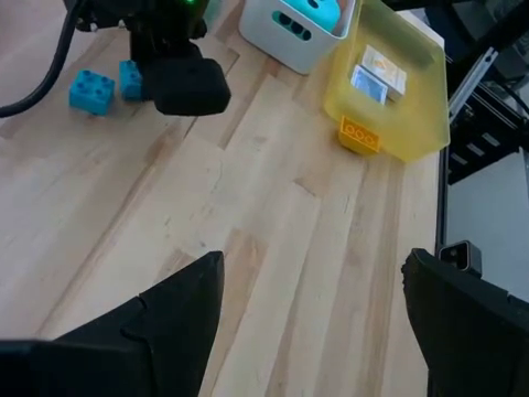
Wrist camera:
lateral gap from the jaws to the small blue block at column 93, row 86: 190 millimeters to the left.
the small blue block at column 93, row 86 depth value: 337 millimeters.
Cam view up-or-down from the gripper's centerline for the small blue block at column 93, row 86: Up.
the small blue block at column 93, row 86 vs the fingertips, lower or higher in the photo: Higher.
